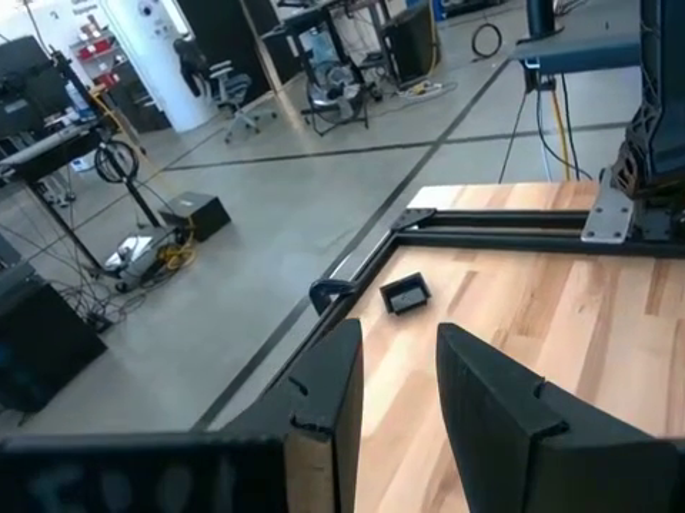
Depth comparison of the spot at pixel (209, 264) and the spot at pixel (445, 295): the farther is the spot at pixel (209, 264).
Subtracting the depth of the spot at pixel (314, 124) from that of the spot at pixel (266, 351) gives -2.42m.
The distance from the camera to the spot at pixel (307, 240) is 2.74m.
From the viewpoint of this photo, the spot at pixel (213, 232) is 3.32m away.
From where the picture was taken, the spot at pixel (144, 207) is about 3.29m away.
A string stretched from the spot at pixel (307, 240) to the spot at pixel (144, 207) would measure 1.33m.
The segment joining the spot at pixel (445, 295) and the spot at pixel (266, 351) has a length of 1.56m.
